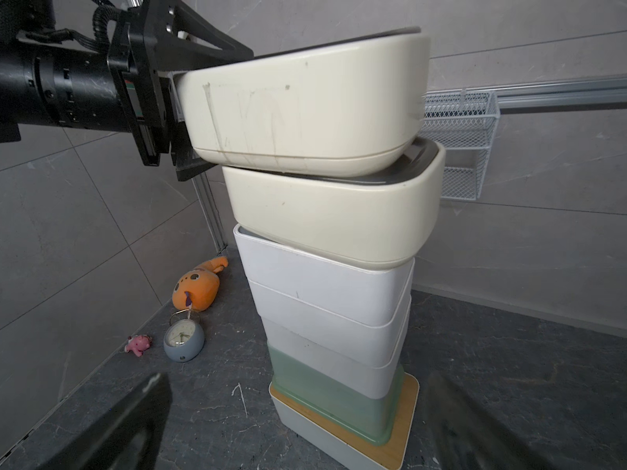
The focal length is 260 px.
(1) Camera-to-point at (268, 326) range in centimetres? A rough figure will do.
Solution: approx. 35 centimetres
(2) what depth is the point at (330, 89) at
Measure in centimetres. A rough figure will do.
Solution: approx. 15 centimetres
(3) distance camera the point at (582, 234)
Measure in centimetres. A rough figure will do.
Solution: approx. 51 centimetres
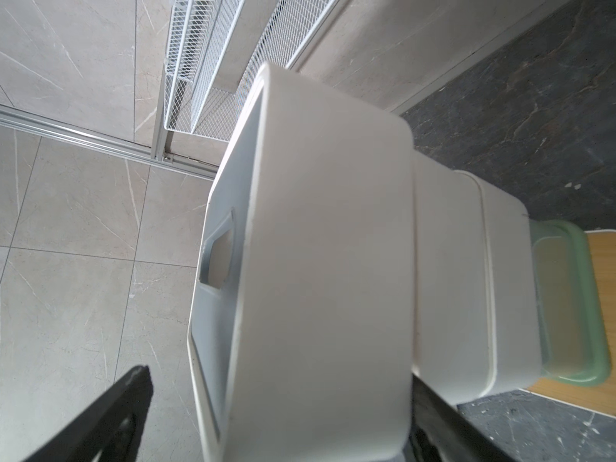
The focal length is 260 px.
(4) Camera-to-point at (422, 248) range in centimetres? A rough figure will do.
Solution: approx. 12 centimetres
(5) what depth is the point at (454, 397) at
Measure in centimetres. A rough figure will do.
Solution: approx. 13 centimetres
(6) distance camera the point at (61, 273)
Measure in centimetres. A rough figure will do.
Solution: approx. 54 centimetres
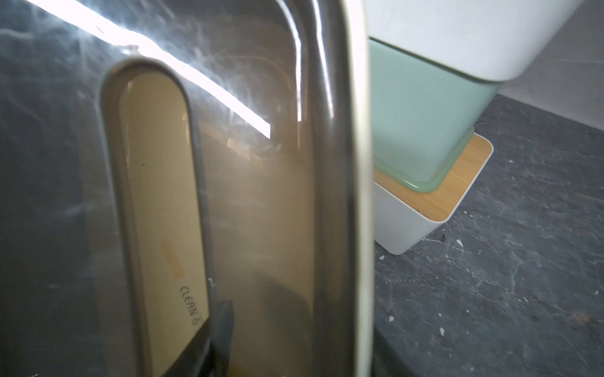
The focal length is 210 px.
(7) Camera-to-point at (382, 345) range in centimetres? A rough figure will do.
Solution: approx. 7 centimetres
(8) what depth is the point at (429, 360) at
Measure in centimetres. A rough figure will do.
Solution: approx. 22 centimetres
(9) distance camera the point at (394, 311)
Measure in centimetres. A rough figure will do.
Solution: approx. 24 centimetres
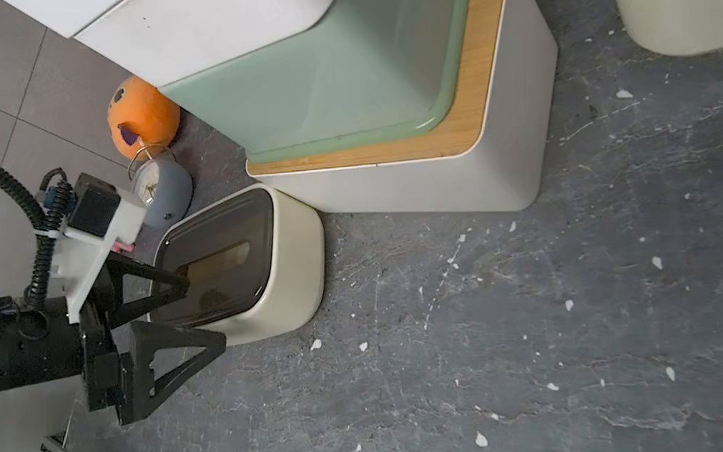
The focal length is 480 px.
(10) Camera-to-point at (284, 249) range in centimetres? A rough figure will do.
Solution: approx. 39 centimetres
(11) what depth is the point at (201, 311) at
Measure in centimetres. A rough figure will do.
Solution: approx. 43 centimetres
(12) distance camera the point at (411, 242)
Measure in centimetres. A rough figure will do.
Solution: approx. 39 centimetres
